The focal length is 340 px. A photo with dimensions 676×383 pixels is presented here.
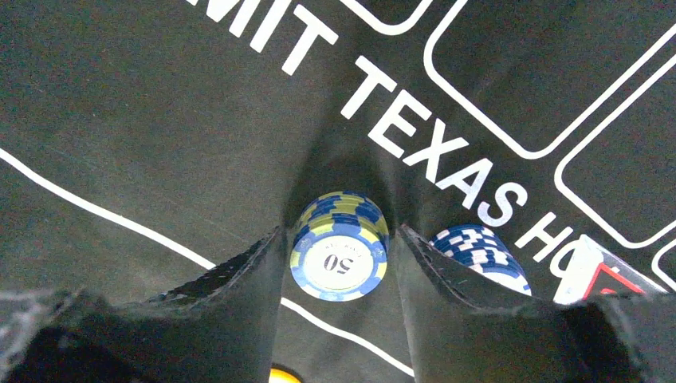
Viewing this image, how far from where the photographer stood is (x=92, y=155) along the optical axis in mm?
138

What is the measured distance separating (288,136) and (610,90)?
4.99 inches

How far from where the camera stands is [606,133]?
0.459 ft

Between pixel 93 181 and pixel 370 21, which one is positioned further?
pixel 93 181

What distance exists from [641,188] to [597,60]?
0.07 m

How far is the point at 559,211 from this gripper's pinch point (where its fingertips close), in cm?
10.1

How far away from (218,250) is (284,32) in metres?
0.10

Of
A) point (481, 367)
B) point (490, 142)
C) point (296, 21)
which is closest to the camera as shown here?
point (481, 367)

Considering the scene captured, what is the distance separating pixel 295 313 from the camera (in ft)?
0.58

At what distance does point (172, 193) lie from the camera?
14.6cm

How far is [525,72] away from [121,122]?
0.16m

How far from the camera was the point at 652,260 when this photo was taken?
17.0cm

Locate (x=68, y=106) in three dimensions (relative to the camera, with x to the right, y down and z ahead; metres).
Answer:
(-0.104, -0.033, 0.129)

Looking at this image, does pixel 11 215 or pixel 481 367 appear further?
pixel 11 215

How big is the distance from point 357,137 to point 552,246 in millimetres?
110

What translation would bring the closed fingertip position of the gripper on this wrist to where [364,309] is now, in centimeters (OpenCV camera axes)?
(1.3, 4.3, 2.9)

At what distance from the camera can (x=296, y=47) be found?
0.12 metres

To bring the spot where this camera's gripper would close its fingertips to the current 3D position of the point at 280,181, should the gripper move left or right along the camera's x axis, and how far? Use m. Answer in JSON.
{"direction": "left", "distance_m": 0.025}

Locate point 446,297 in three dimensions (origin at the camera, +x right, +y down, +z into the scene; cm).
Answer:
(2.4, 2.4, 7.9)

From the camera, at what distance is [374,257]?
0.456 feet

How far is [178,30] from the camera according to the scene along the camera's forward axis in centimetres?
11.9

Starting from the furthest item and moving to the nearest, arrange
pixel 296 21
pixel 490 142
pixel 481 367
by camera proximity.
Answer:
pixel 490 142
pixel 296 21
pixel 481 367

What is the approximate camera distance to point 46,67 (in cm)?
12.3

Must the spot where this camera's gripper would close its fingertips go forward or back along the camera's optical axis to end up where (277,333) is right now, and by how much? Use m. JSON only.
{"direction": "forward", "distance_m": 0.035}

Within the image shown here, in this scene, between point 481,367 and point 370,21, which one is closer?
point 481,367

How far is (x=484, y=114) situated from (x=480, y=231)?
52 millimetres

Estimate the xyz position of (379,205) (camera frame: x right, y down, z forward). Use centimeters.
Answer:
(1.7, 0.6, 15.1)
